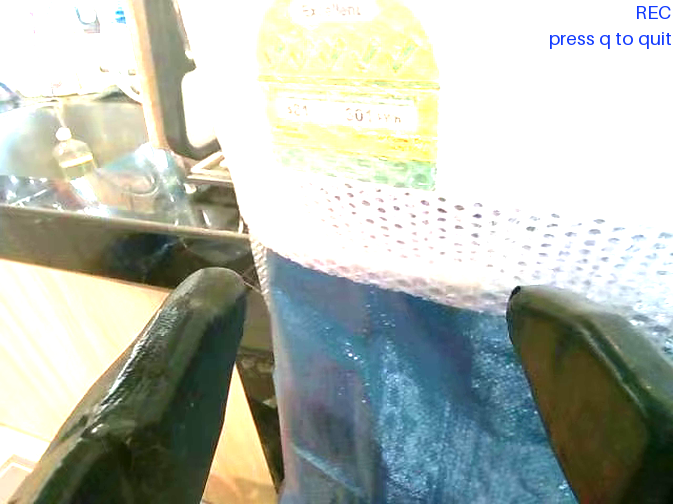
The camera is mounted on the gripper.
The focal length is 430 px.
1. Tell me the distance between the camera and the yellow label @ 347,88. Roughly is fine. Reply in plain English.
Somewhere near 16 cm.
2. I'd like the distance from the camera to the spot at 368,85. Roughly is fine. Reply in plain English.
Close to 16 cm.
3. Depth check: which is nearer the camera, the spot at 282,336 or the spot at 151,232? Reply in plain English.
The spot at 282,336 sits closer.
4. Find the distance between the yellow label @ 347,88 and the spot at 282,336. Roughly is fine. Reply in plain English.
That's roughly 21 cm.
